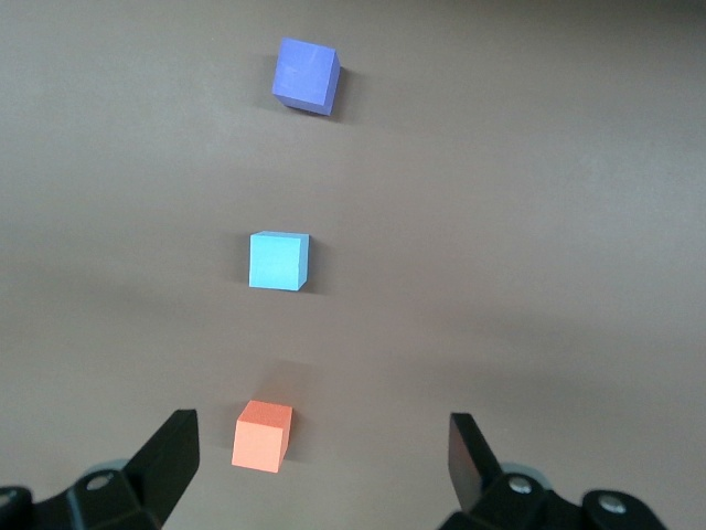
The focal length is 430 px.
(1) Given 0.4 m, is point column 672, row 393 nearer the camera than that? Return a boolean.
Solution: False
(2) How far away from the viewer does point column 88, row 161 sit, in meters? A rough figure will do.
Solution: Roughly 0.54 m.
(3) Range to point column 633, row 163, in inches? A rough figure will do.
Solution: Roughly 20 in.
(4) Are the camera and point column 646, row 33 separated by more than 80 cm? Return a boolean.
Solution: False
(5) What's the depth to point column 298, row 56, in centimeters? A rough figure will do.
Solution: Roughly 46 cm.
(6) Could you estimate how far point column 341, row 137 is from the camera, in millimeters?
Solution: Roughly 524 mm.
